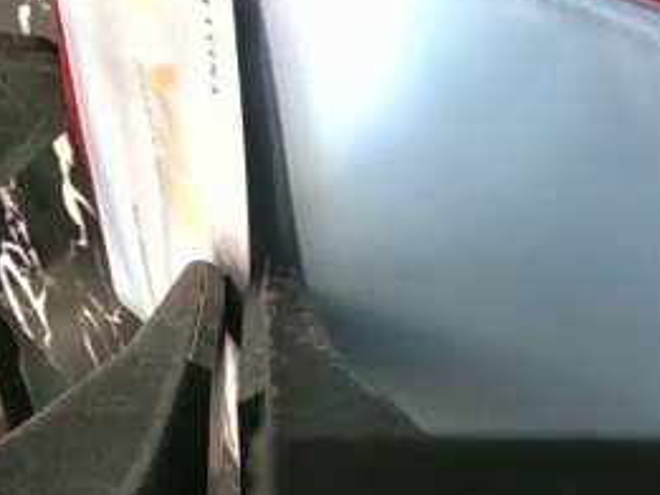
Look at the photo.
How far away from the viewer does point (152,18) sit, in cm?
15.0

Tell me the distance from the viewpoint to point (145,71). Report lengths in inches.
6.2

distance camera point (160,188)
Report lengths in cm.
16.8

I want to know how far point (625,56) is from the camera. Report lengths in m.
0.096

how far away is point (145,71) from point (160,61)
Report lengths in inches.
0.3

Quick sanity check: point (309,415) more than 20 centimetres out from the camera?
nope

